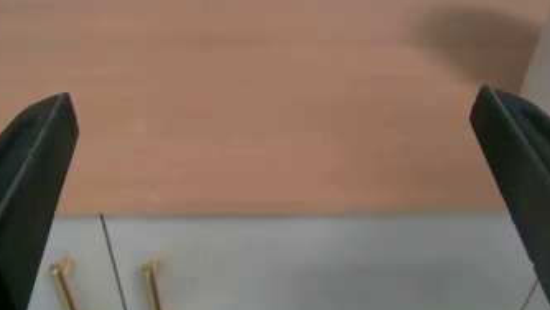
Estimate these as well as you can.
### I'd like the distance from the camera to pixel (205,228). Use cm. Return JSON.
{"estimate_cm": 45.4}

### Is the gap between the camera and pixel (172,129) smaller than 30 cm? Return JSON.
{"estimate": false}

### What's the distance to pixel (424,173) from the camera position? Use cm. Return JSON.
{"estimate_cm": 45.5}

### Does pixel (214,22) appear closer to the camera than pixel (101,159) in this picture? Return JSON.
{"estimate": false}

